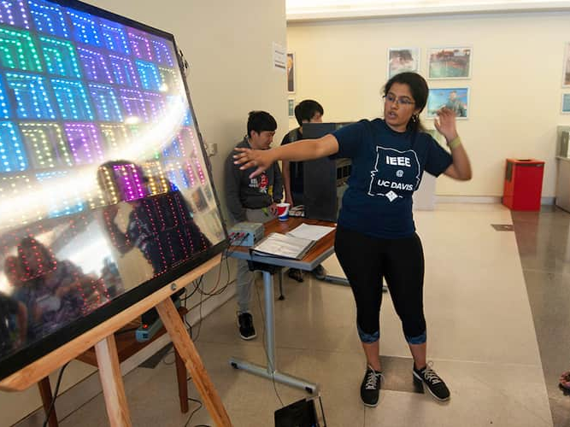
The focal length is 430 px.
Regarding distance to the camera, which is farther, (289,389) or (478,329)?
(478,329)

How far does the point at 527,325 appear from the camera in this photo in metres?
2.62

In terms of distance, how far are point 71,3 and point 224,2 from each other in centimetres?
202

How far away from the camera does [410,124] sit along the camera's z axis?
1799mm

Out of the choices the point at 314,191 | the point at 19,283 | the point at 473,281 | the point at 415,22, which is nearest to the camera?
the point at 19,283

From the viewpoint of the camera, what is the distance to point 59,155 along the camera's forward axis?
3.35ft

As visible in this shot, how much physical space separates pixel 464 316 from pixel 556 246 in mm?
2100

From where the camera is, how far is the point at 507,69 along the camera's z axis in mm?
5839

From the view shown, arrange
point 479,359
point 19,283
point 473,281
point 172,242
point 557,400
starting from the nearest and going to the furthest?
point 19,283, point 172,242, point 557,400, point 479,359, point 473,281

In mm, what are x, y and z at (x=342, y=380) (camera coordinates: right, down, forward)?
(295, 853, 2173)

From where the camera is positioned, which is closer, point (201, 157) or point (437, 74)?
point (201, 157)

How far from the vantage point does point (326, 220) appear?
2617 mm

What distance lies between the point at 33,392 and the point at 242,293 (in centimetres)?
119

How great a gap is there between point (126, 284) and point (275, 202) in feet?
6.51

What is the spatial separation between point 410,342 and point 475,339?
0.73 metres

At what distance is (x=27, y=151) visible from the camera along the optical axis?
95 centimetres

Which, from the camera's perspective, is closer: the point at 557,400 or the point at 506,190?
the point at 557,400

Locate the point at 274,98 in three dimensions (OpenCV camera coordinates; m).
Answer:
(-0.08, -0.97, 3.64)

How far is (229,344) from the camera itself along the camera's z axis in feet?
8.50

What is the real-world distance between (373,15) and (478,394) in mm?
5346

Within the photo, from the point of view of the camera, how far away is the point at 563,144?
574 cm

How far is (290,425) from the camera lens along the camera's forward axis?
1.51 metres

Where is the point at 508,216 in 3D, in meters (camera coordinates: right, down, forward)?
(2.91, 0.04, 5.42)
